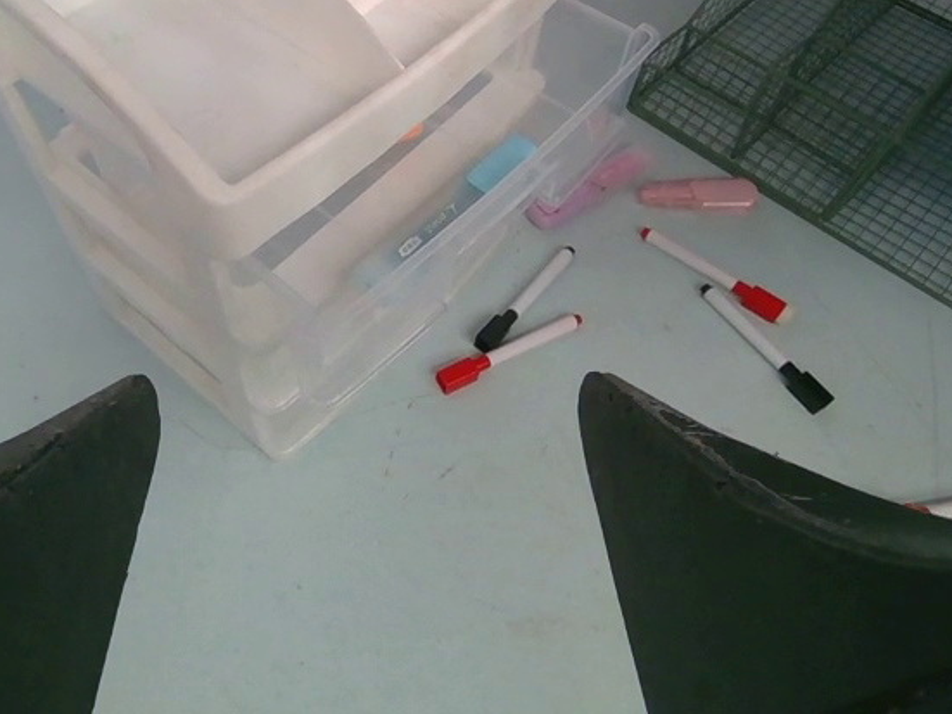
### closest to fingertips? the blue highlighter located at 379,268 / the white organiser located at 227,31
the blue highlighter

